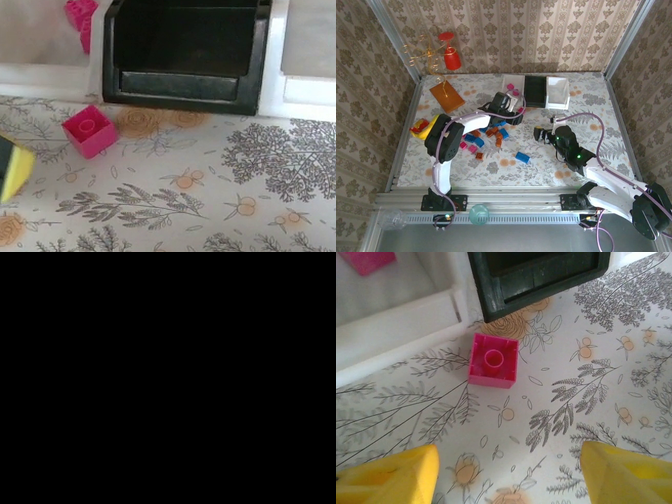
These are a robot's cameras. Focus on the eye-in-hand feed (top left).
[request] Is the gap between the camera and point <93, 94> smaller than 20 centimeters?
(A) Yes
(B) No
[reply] B
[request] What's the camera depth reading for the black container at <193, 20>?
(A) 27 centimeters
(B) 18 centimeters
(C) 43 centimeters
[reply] C
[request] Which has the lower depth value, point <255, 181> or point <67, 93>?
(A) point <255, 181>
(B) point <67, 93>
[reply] A
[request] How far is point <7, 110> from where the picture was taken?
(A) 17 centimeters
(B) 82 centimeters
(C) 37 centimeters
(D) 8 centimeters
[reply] C
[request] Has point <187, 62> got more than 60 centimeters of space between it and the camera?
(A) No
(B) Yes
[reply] A
